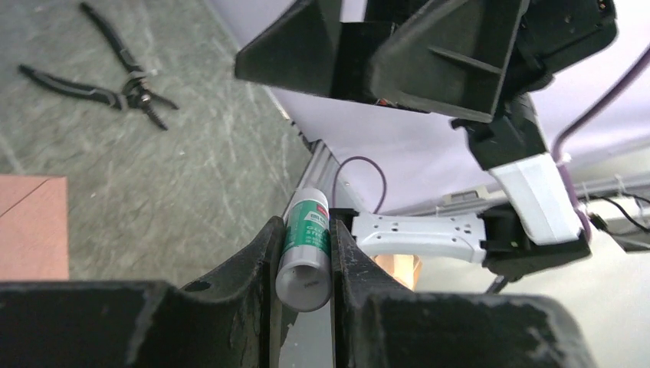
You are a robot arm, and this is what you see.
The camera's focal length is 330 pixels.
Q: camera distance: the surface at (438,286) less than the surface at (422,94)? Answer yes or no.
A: no
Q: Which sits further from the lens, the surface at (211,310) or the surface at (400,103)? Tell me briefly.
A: The surface at (400,103) is deeper.
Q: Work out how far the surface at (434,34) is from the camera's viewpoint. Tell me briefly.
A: I'd estimate 5 inches.
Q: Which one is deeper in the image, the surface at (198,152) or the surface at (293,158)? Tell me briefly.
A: The surface at (293,158) is further.
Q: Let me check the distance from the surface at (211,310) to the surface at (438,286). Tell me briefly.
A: About 61 inches, straight-line.
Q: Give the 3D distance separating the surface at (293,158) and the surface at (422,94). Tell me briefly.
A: Best guess: 23 inches.
